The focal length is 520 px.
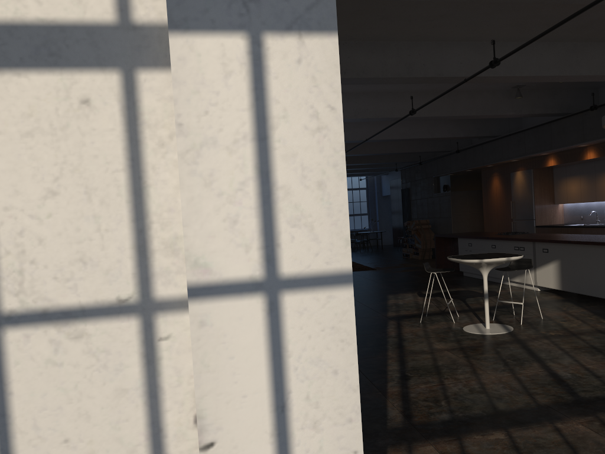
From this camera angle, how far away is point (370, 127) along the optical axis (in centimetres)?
1327

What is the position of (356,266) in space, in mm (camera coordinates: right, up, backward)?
(969, -867, -15947)

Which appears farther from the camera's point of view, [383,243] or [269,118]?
[383,243]

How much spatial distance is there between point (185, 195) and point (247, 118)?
236mm

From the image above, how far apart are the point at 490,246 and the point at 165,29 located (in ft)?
34.0

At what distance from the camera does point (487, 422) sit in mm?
3808

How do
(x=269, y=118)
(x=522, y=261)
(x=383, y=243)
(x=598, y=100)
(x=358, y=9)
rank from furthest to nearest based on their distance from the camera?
(x=383, y=243) > (x=598, y=100) > (x=522, y=261) > (x=358, y=9) > (x=269, y=118)

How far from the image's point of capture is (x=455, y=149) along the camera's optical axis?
55.2 ft

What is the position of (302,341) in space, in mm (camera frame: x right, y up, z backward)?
(-55, -254, -1291)

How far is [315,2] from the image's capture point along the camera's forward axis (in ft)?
4.19

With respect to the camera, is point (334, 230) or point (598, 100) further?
point (598, 100)

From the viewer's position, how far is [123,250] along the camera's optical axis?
4.37 feet

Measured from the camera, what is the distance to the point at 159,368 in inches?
53.4

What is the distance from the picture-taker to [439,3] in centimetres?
610

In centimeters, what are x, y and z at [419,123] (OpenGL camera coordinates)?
(245, 298, -1353)

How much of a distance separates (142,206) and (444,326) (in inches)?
245

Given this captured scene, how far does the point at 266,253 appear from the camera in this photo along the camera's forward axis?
127cm

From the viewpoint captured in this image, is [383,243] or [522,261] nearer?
[522,261]

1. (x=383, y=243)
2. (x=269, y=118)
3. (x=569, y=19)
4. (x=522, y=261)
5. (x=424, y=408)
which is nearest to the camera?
(x=269, y=118)

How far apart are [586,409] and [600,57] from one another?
613cm

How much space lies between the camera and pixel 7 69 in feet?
4.16

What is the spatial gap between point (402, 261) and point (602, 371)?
12205 millimetres

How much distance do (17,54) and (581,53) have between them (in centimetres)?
841
